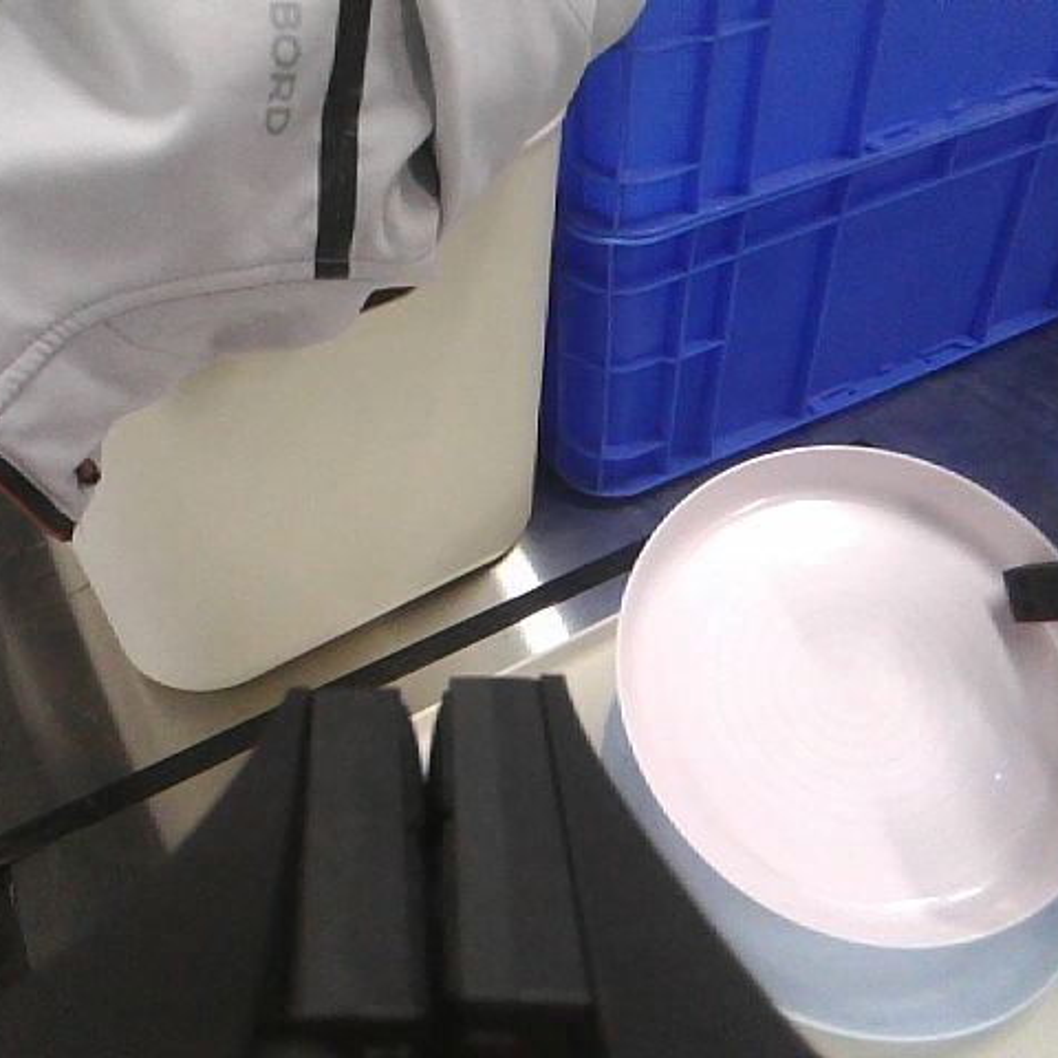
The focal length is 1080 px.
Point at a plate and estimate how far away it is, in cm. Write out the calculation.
Location: (891, 759)
Edges: (871, 450), (871, 944)
Apparent span = 944 - 450 = 494 px
True span ≈ 18.1 cm
Distance from the camera = focal length * true span / apparent span = 1080 * 18.1 / 494 = 39.6 cm
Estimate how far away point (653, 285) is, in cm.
51.6
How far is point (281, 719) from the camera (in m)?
0.106
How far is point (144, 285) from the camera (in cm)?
28.7
